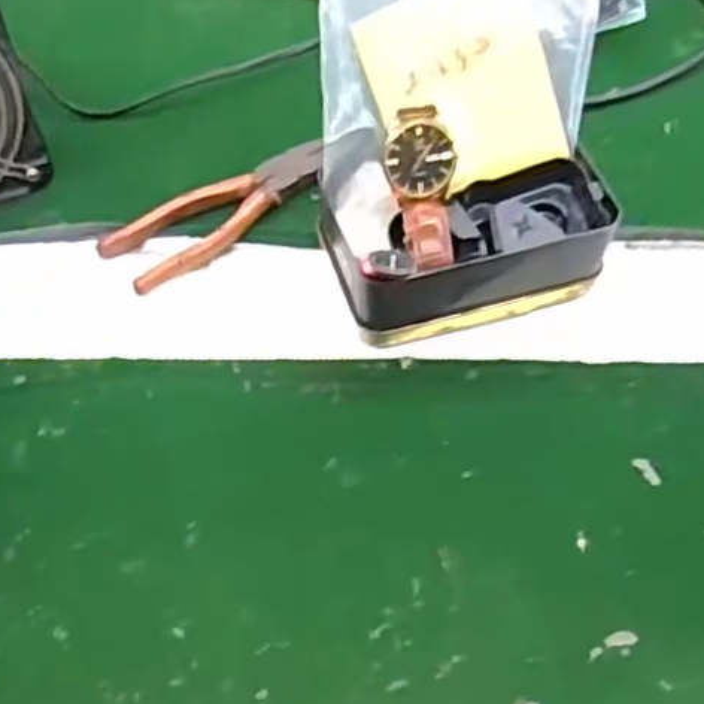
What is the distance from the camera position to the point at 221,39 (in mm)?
639

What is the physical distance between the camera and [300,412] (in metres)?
0.456

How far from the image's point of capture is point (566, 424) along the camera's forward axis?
0.453 meters

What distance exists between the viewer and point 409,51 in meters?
0.473

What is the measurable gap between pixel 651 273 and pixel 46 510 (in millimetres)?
357

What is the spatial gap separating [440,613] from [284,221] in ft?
0.856

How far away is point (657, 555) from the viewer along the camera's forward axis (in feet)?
1.352

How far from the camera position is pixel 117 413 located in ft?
1.490

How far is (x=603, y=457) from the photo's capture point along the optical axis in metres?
0.445

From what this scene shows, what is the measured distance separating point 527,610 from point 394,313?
0.166 m

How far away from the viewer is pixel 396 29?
0.470 metres

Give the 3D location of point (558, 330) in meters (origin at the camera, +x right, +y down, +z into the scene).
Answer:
(0.117, -0.009, 0.523)

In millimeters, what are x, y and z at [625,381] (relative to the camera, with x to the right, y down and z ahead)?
(141, 18, 474)

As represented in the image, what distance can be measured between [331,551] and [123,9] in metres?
0.466

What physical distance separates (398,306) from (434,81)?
11.5 cm

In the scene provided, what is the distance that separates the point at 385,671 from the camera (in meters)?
0.375

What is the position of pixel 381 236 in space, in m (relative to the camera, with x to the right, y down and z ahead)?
(0.014, -0.060, 0.500)
